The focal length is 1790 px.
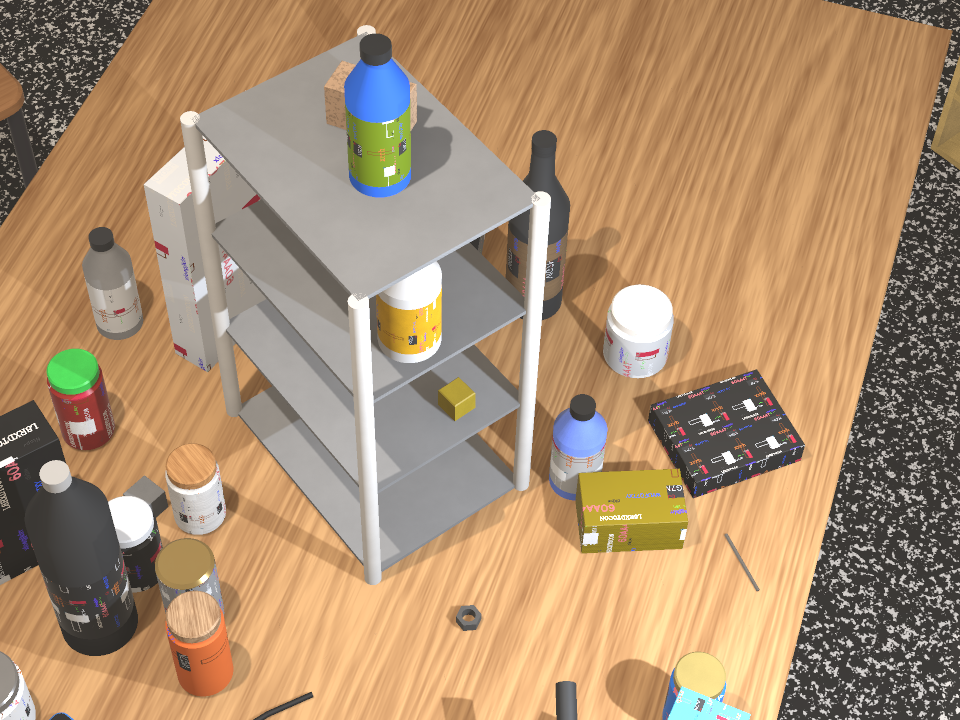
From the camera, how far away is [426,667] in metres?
2.038

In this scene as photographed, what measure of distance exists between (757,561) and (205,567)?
0.655m

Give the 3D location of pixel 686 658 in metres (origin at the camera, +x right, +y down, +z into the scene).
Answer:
(0.223, 0.322, 1.926)

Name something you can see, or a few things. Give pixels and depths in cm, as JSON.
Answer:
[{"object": "nut", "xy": [468, 611], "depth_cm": 207.4}]

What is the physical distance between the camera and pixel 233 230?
1.974 m

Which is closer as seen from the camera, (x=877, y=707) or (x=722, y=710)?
(x=722, y=710)

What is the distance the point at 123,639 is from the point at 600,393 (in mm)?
670

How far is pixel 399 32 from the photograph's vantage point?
268.0cm

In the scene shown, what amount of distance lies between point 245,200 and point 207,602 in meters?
0.511

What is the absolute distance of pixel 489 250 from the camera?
2421 mm

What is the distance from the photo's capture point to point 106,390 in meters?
2.169

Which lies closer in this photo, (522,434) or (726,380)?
(522,434)

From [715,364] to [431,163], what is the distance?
0.648 metres

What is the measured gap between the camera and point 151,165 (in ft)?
8.214

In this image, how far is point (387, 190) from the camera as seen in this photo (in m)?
1.772

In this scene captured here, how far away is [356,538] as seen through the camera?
2.133m

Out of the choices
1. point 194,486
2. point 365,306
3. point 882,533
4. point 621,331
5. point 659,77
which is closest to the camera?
point 365,306

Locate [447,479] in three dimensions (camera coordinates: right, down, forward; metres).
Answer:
(-0.040, 0.146, 2.187)
